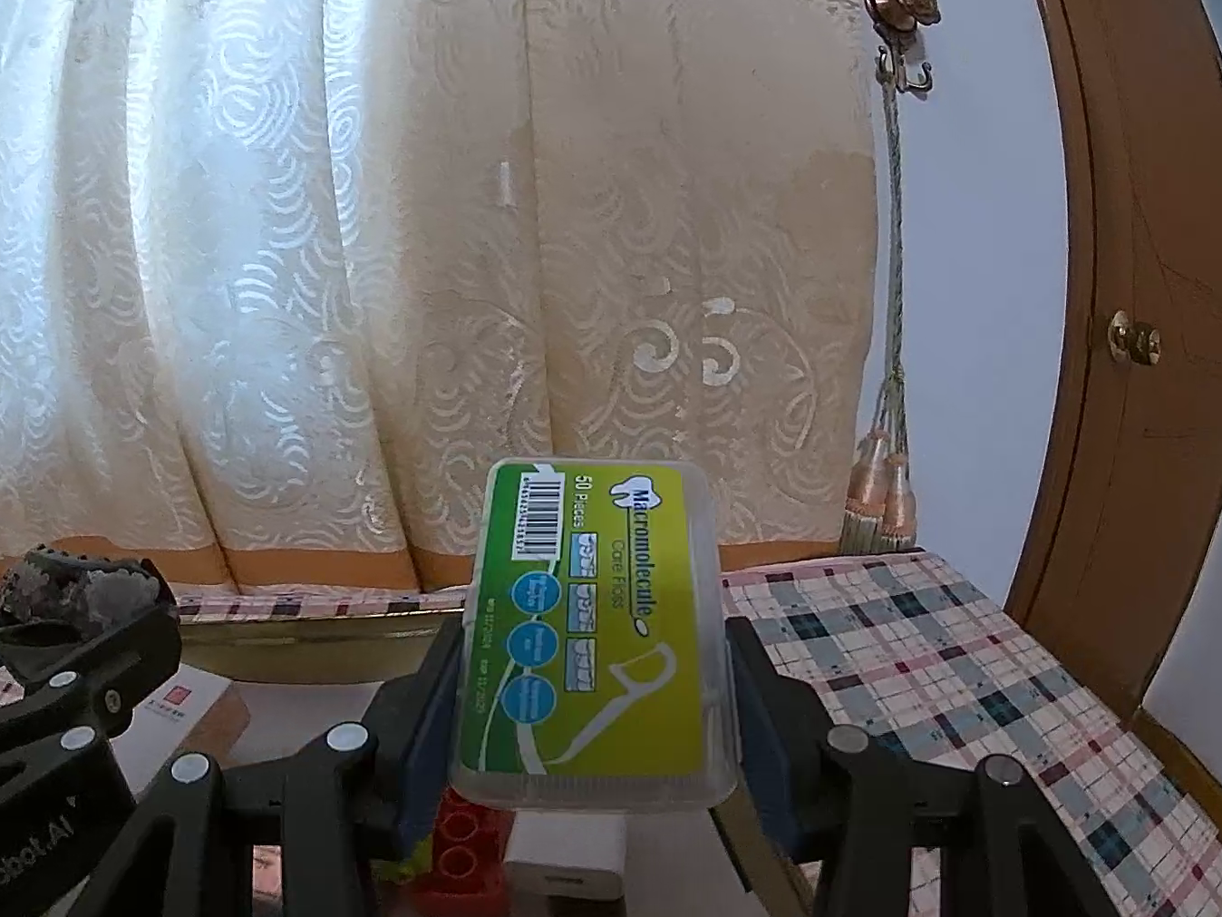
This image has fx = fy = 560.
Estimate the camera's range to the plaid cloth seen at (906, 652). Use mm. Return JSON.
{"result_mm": 283}
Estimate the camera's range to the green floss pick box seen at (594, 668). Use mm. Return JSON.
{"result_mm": 97}
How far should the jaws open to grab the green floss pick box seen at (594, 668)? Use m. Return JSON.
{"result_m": 0.049}
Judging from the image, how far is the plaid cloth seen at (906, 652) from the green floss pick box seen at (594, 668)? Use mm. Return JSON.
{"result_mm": 270}
